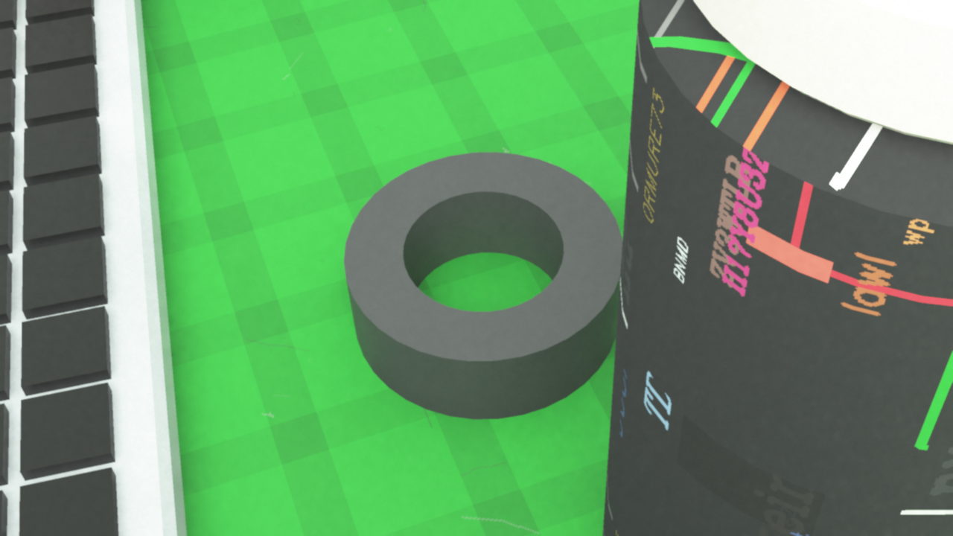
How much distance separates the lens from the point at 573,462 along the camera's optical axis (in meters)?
0.24

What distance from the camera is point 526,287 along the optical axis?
27.1 cm

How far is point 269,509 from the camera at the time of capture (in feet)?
0.78

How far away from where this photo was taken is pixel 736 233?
123 millimetres

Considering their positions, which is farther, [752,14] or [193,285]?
[193,285]

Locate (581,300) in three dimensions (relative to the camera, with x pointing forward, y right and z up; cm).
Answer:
(24.4, 2.0, -0.6)

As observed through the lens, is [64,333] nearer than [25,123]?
Yes

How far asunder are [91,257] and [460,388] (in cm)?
8.0

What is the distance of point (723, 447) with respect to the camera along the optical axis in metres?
0.15

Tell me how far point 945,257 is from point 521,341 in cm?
13.2

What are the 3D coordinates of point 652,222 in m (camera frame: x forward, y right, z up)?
(0.138, 0.019, 0.005)

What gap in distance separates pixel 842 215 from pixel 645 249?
34 mm

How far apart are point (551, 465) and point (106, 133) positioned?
12.7cm

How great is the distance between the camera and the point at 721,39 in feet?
0.39

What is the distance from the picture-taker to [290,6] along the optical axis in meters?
0.34

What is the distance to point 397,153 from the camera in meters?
0.30

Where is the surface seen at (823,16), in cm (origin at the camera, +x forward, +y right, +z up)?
(10.3, 2.8, 2.0)

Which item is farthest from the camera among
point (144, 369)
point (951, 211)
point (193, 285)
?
point (193, 285)

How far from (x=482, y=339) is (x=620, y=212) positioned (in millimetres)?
61

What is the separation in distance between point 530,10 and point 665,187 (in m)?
0.21

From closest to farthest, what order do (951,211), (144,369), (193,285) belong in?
(951,211) < (144,369) < (193,285)

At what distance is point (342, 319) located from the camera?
0.27 m
